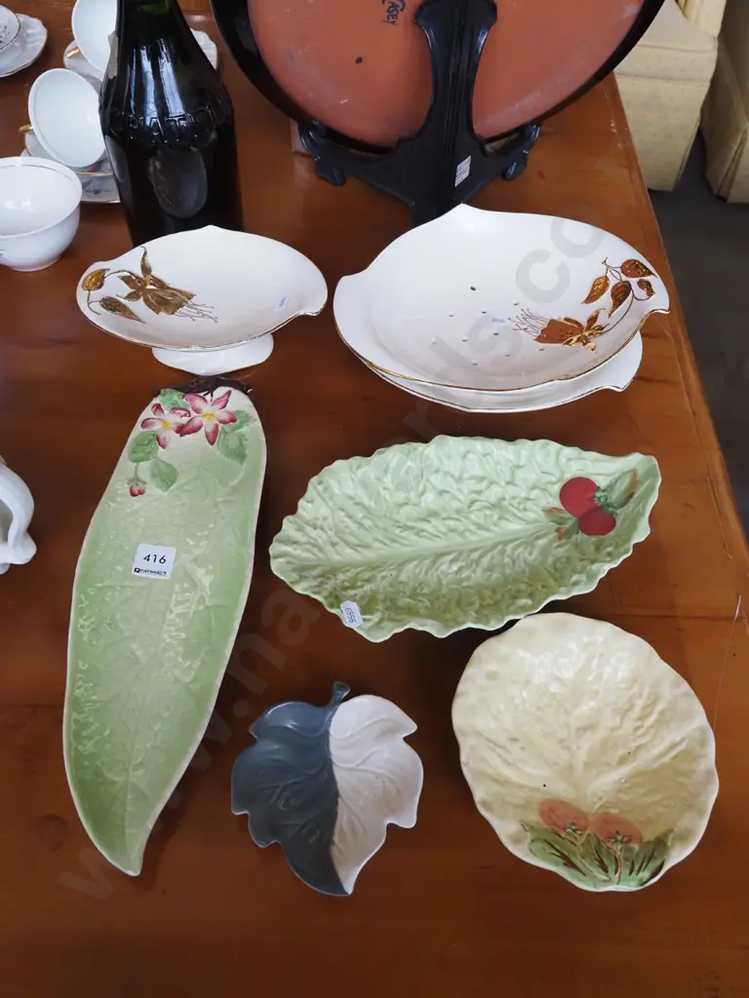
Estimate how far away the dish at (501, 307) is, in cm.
59.5
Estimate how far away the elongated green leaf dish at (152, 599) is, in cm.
48.3
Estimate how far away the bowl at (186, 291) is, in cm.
66.7
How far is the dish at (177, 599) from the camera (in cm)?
48.3
